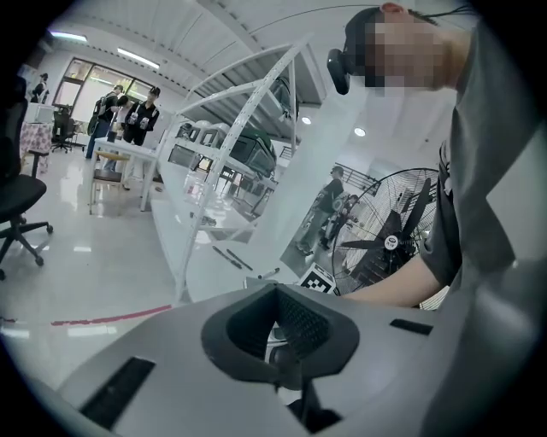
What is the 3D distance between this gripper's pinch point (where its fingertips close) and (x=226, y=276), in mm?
365

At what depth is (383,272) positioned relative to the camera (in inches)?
19.54

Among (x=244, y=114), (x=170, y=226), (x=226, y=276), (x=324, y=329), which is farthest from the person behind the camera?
(x=170, y=226)

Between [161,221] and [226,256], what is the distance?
1149mm

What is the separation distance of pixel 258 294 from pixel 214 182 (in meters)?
0.596

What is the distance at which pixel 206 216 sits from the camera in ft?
2.659

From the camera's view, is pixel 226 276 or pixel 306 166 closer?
pixel 226 276

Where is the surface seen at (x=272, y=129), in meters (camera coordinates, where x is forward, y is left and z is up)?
(1.010, 0.007, 0.796)

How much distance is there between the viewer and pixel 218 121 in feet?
4.009

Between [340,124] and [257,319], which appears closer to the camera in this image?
[257,319]

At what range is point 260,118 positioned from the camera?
890 millimetres

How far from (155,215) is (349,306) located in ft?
5.527

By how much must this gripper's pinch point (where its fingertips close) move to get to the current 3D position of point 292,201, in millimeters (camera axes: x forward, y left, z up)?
(717, -120, 169)

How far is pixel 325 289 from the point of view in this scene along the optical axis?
0.750 feet

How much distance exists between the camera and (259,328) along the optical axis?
0.079 metres

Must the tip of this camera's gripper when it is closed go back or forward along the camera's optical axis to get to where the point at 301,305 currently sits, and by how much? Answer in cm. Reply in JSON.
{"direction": "back", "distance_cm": 3.8}

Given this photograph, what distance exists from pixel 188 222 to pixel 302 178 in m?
0.749

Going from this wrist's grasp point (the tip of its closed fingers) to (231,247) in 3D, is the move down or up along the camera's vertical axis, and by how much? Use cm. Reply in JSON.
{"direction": "down", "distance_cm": 8.2}

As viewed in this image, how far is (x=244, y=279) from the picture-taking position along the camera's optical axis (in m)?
0.432

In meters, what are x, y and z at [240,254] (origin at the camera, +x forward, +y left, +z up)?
(0.560, 0.146, -0.164)

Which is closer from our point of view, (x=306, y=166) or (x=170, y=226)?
(x=306, y=166)

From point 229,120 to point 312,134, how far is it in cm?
96.4

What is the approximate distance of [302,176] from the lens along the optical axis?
80.1 centimetres

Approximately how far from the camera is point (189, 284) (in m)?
0.298

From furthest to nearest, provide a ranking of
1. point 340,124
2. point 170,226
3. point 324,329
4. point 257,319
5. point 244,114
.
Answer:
point 170,226 → point 340,124 → point 244,114 → point 257,319 → point 324,329

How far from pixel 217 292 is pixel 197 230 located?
404mm

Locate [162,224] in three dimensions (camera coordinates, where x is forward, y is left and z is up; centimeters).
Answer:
(107.7, 112.0, -5.5)
